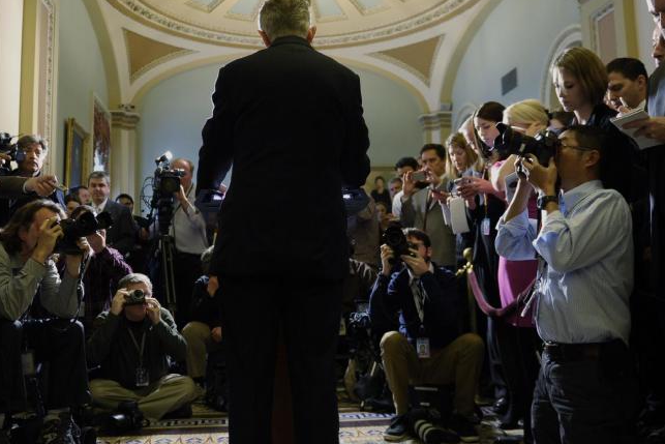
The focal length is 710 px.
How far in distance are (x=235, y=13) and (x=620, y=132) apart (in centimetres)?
1012

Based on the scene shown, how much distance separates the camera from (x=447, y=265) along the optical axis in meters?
4.67

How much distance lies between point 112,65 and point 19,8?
600 centimetres

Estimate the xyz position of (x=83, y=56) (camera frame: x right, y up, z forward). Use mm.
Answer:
(-3506, 2328, 9661)

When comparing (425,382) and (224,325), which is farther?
(425,382)

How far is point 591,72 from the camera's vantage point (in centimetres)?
265

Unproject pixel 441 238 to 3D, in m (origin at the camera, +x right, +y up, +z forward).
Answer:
(0.71, -0.11, 4.69)

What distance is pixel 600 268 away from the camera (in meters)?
2.12

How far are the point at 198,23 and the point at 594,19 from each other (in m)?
6.85

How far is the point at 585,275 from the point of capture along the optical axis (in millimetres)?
2121

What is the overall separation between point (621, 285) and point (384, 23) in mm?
10548

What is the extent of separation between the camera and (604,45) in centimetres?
680

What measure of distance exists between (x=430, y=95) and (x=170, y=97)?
4.76m

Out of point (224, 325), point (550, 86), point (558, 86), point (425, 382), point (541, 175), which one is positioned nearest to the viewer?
point (224, 325)

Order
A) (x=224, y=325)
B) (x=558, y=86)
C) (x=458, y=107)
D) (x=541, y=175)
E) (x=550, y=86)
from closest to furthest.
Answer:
1. (x=224, y=325)
2. (x=541, y=175)
3. (x=558, y=86)
4. (x=550, y=86)
5. (x=458, y=107)

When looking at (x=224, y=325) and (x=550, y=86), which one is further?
(x=550, y=86)

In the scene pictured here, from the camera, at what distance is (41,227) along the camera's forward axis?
266 centimetres

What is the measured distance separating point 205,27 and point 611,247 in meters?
10.6

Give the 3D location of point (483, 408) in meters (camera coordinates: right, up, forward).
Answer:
(0.85, -1.05, 4.07)

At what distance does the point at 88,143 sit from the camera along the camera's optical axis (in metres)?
9.75

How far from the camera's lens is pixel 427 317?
3.61 metres

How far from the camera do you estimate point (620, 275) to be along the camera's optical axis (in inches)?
83.3

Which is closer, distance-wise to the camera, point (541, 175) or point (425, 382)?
point (541, 175)
